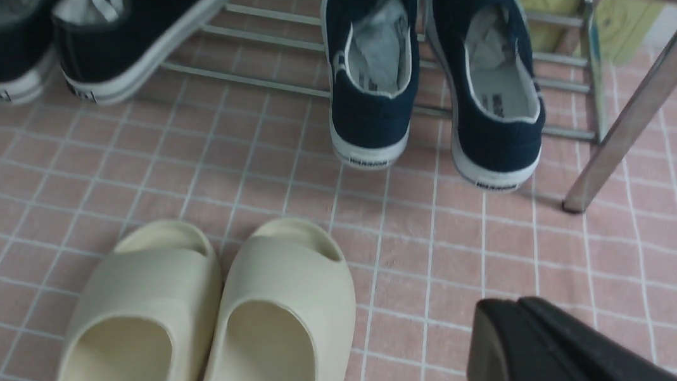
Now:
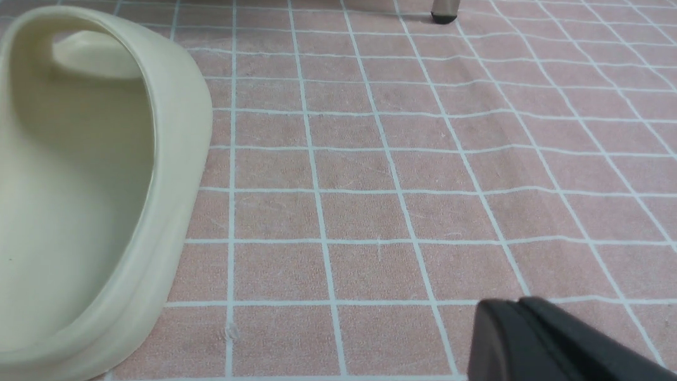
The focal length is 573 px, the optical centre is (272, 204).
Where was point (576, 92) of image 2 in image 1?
[668, 330]
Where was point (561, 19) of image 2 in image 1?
out of view
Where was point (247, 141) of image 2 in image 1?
[377, 347]
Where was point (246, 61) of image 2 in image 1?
[388, 247]
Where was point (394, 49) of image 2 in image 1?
[517, 247]
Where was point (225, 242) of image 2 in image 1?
out of view
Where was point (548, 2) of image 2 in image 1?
out of view
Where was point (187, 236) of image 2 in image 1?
out of view
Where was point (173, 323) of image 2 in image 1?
out of view
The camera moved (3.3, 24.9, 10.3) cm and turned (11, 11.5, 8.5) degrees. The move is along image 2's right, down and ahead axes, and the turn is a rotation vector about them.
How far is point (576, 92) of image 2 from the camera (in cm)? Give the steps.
Same point in image 1: (668, 330)
Lens distortion: small
Without the rotation = (668, 330) rotated by (-11, -11.5, -8.5) degrees = (552, 380)
Parallax in y = 380 - 92 = 288 px
Pixels from centre = 380 - 204 = 176 px
Depth = (focal length · move down - pixels from centre · move ahead) / parallax = (573 · 24.9 - 176 · 10.3) / 288 = (14267.7 - 1812.8) / 288 = 12454.9 / 288 = 43.2 cm
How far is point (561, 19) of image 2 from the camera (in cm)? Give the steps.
Same point in image 1: out of view, so can't triangulate
Depth ≈ 51.6 cm
